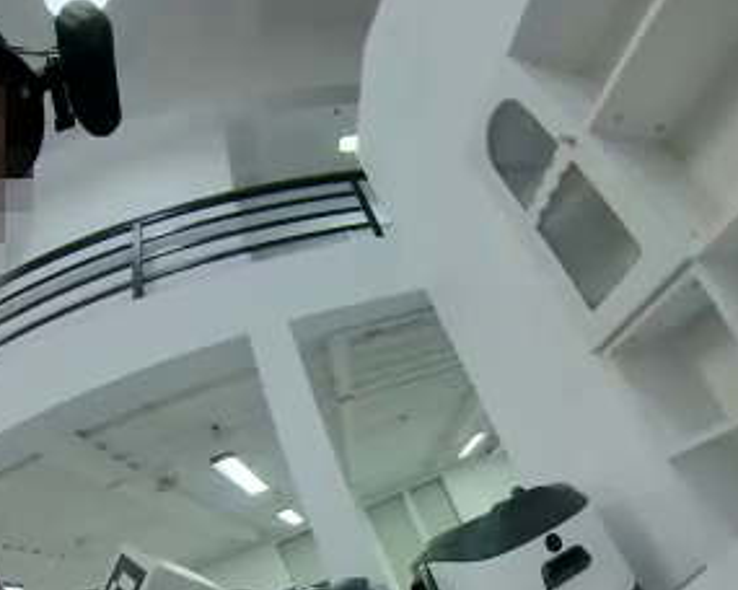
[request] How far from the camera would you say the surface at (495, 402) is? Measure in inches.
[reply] I'd say 71.4 in.
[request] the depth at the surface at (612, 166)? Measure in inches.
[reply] 25.2 in from the camera.
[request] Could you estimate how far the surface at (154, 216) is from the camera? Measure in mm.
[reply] I'd say 3106 mm.
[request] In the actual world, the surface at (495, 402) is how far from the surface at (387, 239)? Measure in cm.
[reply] Around 135.1 cm.
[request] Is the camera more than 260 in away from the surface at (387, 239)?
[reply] No.
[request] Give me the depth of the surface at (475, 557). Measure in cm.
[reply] The surface at (475, 557) sits about 83.4 cm away.
